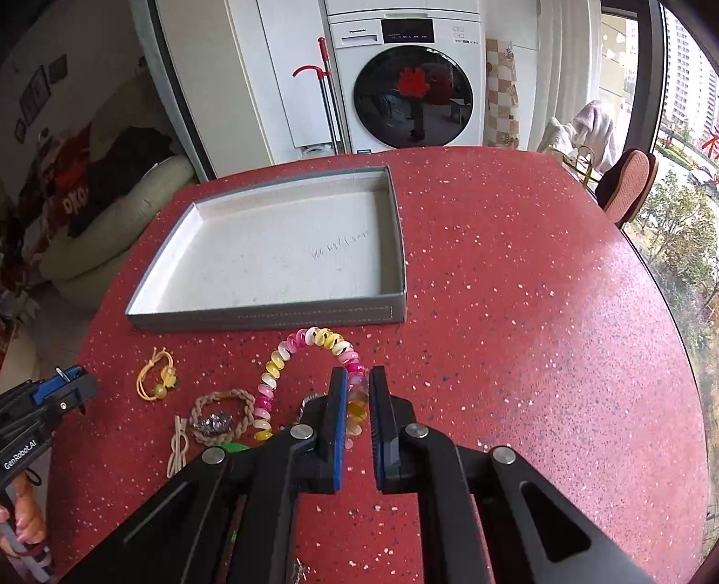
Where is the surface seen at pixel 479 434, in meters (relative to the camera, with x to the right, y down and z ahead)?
(0.082, 0.096, 0.166)

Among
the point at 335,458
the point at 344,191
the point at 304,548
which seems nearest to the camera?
the point at 335,458

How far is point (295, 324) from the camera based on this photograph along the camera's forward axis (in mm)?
235

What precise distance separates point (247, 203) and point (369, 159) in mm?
208

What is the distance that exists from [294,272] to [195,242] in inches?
7.49

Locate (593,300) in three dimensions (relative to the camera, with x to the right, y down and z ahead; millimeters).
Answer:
(232, 5, 215)

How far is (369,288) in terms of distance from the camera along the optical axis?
255 mm

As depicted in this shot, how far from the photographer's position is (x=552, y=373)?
0.182 metres

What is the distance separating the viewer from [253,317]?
228mm

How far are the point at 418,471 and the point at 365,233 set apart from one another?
0.879ft

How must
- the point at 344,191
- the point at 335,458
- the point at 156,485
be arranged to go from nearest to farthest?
the point at 335,458 → the point at 156,485 → the point at 344,191

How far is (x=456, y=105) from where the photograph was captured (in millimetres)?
974

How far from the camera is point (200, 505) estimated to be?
41mm

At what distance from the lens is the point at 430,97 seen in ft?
3.162

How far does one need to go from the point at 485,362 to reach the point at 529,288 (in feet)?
0.307

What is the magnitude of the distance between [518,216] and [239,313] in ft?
1.064

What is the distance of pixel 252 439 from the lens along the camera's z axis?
0.182 m

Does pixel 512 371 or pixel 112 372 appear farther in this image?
pixel 112 372

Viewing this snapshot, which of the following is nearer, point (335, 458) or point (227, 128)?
point (335, 458)

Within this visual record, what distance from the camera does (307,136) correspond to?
118.6 cm

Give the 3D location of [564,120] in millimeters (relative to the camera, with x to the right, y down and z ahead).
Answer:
(762, -647, 715)

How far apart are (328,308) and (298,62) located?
1207mm

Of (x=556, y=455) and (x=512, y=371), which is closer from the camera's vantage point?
(x=556, y=455)
